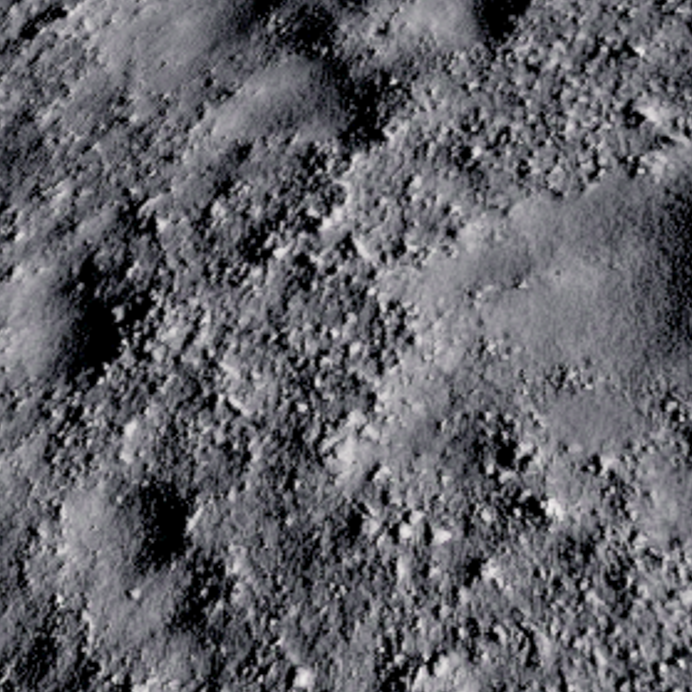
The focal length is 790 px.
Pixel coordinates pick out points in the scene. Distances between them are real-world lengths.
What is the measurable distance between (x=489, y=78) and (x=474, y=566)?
3.13 m

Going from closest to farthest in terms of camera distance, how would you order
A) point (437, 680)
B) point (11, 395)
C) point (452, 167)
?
point (437, 680), point (11, 395), point (452, 167)

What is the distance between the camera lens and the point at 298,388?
3.68 metres

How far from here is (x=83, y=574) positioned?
10.6 feet

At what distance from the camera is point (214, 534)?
3.23 metres

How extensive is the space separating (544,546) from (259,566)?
1.09 meters

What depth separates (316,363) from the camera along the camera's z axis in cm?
376

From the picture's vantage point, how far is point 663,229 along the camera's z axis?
3.86 metres

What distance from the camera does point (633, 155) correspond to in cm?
424

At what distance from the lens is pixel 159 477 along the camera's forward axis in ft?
11.4

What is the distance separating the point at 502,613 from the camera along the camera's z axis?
278 centimetres

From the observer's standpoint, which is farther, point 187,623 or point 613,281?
point 613,281

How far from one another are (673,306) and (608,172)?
37.0 inches

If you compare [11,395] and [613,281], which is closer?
[613,281]

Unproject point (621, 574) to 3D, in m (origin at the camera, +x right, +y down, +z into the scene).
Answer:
(0.94, 0.81, 2.80)

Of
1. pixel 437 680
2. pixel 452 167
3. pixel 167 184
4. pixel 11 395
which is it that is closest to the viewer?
pixel 437 680

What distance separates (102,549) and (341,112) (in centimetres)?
308

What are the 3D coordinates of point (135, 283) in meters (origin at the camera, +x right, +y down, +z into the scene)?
(-1.20, -0.33, 4.44)

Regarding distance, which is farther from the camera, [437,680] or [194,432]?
[194,432]

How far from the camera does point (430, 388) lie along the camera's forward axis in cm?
352

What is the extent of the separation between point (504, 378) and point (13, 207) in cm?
361

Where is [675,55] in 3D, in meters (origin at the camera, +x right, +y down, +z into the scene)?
(1.73, -1.51, 4.68)

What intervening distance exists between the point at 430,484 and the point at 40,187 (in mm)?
3649
